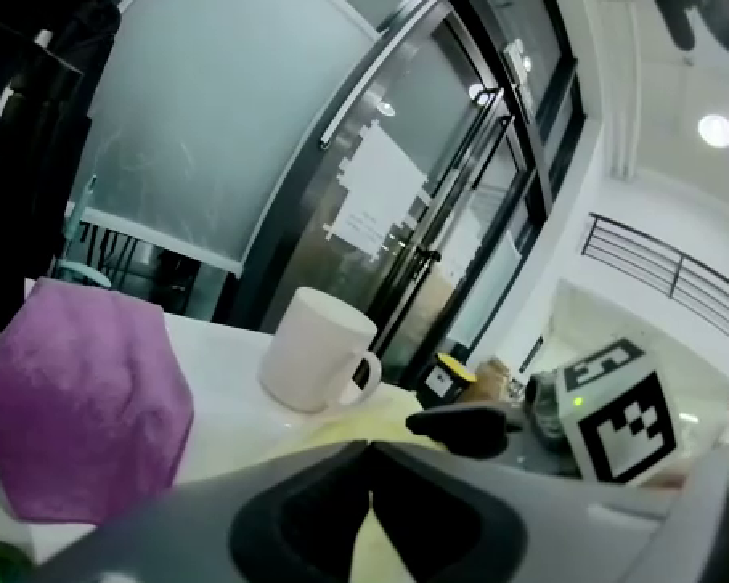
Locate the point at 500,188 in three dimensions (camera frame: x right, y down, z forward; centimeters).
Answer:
(110.2, -86.6, 178.9)

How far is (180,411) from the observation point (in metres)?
0.125

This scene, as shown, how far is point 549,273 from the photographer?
8.415ft

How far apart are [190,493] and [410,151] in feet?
4.592

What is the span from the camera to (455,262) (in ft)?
5.858

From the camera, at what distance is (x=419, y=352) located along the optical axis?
2027 millimetres

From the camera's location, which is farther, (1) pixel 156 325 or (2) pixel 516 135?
(2) pixel 516 135

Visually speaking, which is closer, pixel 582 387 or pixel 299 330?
pixel 582 387

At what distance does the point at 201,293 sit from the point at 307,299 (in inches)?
43.88

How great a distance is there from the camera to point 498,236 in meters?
1.935

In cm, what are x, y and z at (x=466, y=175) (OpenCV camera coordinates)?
(63.8, -74.5, 141.8)

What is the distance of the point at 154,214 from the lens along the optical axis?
2.283 ft

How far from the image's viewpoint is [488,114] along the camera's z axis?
1.301m

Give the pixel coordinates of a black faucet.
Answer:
(23, 185)

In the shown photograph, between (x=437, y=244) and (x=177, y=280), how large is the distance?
152.2 cm

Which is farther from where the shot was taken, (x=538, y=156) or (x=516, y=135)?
(x=538, y=156)

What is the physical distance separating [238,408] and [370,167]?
1145mm

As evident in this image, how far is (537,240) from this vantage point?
8.292 feet
